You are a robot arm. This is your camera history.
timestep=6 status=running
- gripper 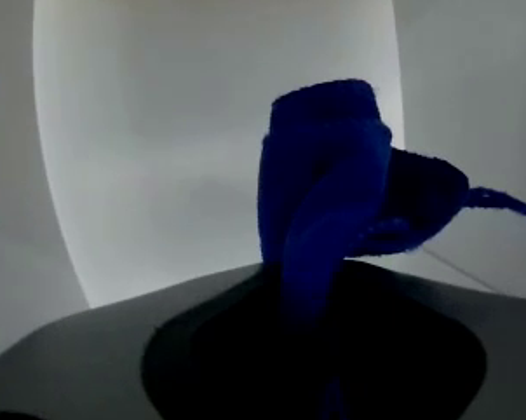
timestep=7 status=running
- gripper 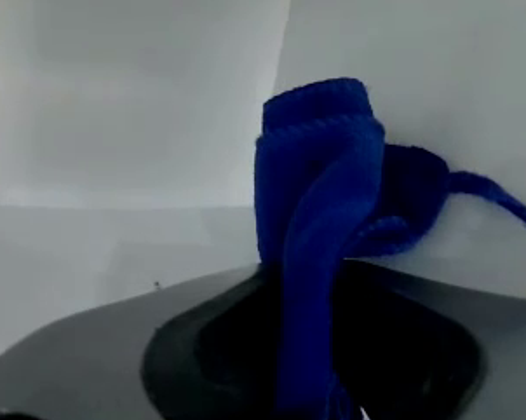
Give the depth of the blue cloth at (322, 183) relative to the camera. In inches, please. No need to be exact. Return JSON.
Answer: {"estimate_in": 4}
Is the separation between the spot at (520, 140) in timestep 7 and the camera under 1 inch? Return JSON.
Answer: {"estimate": false}
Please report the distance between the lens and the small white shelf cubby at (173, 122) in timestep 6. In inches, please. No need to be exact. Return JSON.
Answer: {"estimate_in": 6}
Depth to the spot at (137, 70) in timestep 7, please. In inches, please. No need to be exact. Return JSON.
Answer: {"estimate_in": 7}
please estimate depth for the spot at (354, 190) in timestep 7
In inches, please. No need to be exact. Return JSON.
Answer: {"estimate_in": 3}
